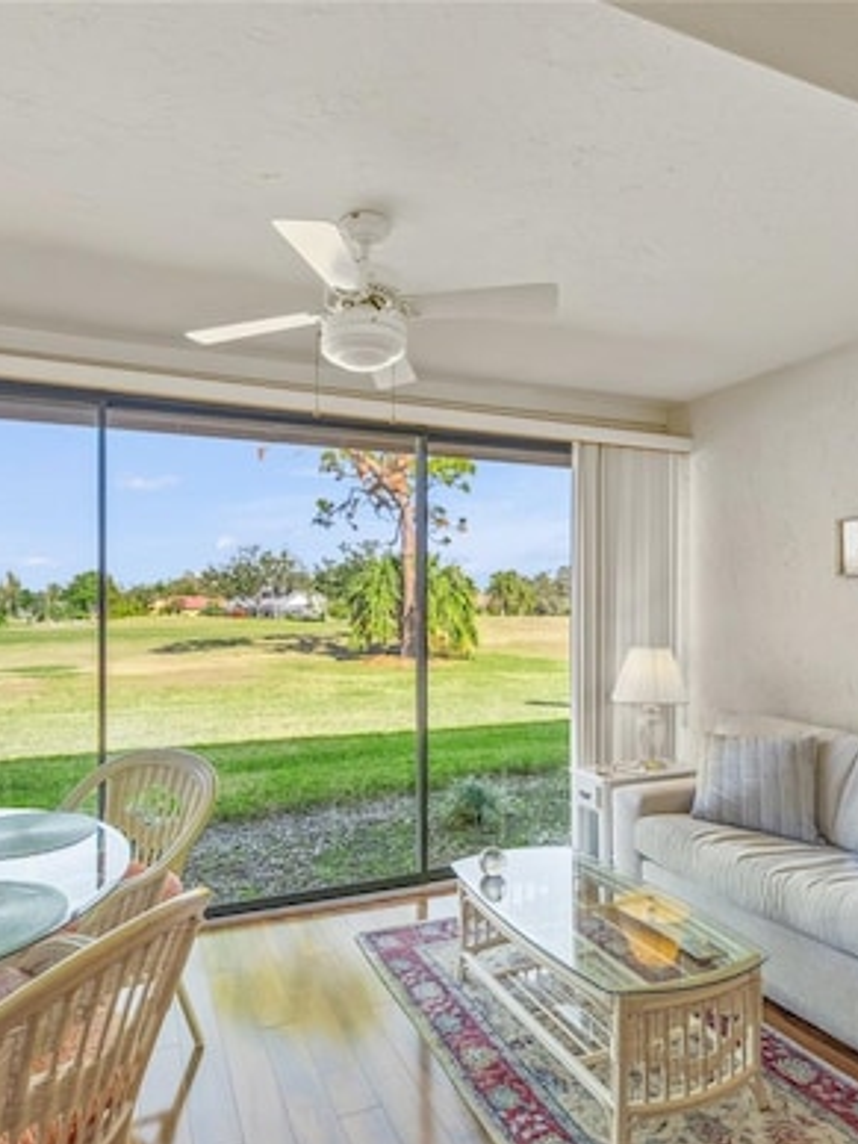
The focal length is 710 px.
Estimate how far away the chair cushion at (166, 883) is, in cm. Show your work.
Opposite edges: (125, 874), (181, 892)
Real size ≈ 16.8 cm
Size in the image = √((181 − 125)² + (892 − 874)²) = 59 px
Depth = focal length × real size ÷ size in the image = 710 × 16.8 ÷ 59 = 202.2 cm
